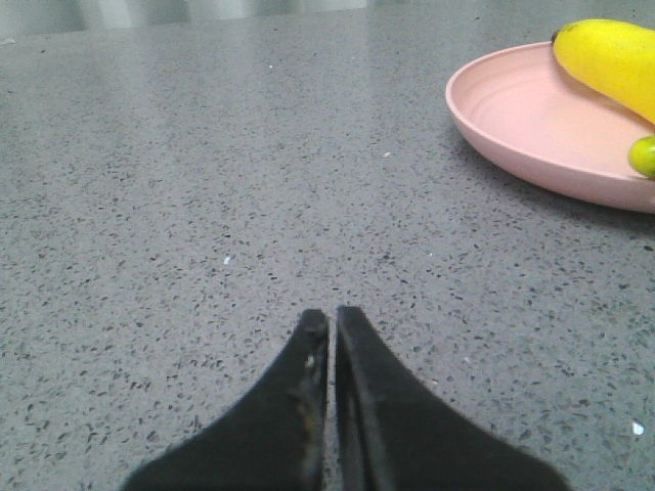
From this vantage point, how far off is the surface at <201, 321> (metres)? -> ~0.190 metres
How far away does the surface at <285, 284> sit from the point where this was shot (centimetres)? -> ~20.4 centimetres
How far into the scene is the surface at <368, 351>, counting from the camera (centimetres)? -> ~9.0 centimetres
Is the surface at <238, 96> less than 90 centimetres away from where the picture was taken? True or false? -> true
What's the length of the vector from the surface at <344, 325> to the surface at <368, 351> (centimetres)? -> ~1.2 centimetres
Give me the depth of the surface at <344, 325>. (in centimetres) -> ~10.1 centimetres
